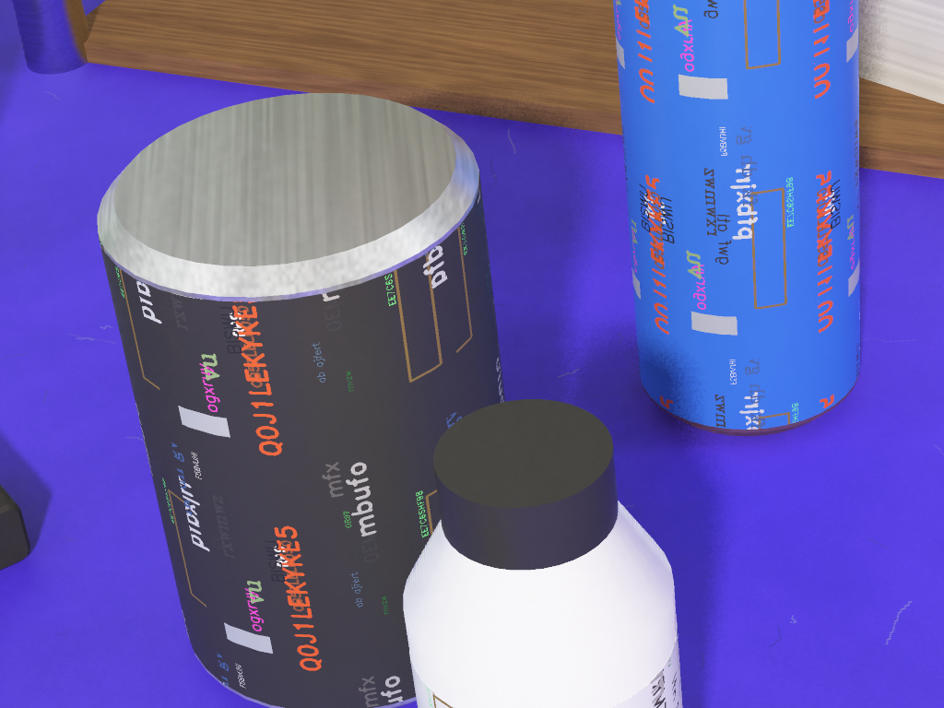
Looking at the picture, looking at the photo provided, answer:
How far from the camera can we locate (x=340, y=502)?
1.422 ft

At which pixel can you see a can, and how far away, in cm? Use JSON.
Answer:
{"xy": [301, 375], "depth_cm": 41.6}

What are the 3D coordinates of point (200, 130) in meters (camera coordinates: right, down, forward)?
(-0.054, -0.045, 0.453)

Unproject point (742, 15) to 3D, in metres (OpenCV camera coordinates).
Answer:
(0.056, -0.070, 0.469)

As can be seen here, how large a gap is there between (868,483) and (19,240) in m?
0.262

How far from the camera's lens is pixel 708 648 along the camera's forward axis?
18.71 inches

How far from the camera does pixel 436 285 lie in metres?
0.421

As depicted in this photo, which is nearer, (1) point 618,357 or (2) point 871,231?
(1) point 618,357

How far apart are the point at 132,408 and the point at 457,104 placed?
0.164 m

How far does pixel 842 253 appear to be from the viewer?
1.682ft

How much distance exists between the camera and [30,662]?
493 millimetres

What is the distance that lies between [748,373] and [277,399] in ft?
0.463

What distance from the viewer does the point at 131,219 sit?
0.426 meters

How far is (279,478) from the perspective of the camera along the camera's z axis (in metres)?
0.430

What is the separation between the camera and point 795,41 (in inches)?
18.69

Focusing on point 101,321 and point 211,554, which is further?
point 101,321

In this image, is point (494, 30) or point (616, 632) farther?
point (494, 30)

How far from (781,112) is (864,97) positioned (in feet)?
0.579
